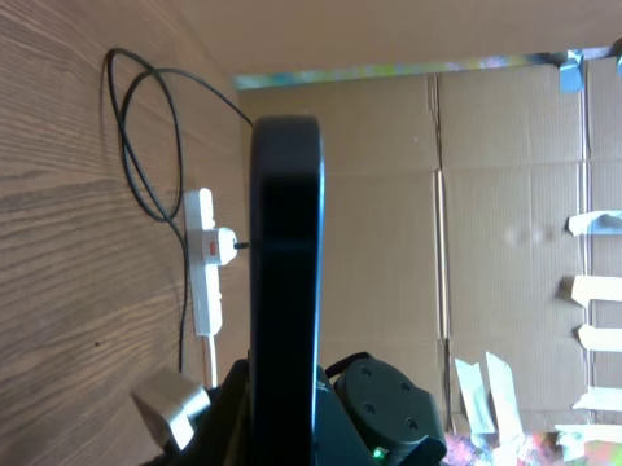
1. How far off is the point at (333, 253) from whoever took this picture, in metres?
0.983 m.
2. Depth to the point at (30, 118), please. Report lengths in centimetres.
27.7 cm.
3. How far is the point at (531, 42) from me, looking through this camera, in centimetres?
83.4 cm.
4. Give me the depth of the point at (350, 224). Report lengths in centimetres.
97.7 cm.
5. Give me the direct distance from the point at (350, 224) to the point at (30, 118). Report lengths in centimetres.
75.8 cm.
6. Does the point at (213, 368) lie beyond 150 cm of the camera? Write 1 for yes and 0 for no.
0
